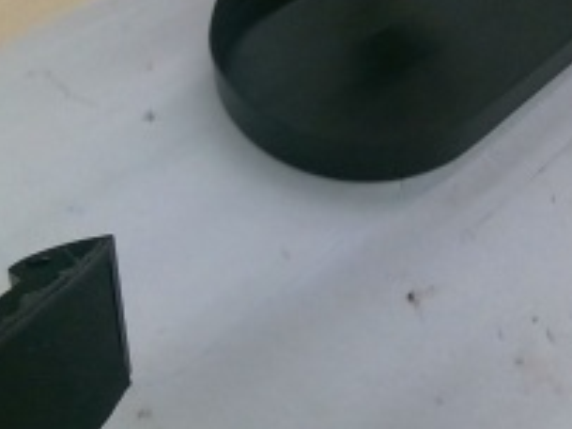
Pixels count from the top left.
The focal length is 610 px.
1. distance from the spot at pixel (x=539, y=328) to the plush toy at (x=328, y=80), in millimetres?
I'd need a view that shows the plush toy, and this one doesn't.
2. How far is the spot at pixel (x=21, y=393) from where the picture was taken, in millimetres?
71 mm
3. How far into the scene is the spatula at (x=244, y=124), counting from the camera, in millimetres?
I don't see any spatula in this image.
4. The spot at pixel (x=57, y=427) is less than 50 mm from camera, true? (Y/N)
N
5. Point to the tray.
(x=378, y=150)
